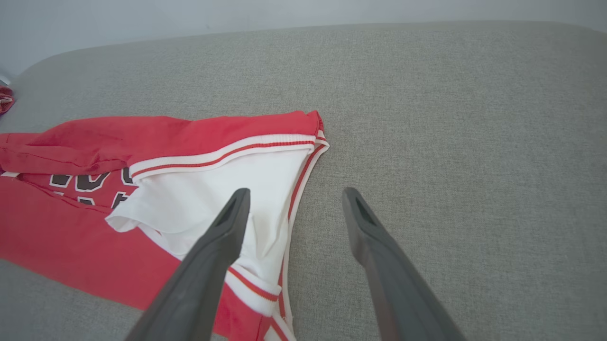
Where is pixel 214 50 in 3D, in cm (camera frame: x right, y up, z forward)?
(-12.1, 16.4, 31.9)

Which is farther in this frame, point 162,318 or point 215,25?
point 215,25

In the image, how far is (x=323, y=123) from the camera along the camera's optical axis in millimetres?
215

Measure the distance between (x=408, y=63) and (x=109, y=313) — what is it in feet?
1.161

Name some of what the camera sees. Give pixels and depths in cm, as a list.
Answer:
- garment [198,189]: 17.9 cm

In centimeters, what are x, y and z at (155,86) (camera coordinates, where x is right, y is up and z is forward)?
(-18.1, 10.3, 28.5)

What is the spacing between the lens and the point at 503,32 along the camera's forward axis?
0.267 metres

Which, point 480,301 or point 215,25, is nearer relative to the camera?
point 480,301

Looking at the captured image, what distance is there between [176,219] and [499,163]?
243mm

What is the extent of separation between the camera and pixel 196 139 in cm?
20.2

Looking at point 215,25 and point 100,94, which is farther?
point 215,25

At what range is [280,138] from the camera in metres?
0.179

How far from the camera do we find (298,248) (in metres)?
0.168

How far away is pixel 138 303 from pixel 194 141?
0.427ft

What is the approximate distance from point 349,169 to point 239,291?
117 mm

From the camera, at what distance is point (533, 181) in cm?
16.8

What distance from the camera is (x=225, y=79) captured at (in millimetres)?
272

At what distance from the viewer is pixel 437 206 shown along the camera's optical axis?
16.8 centimetres
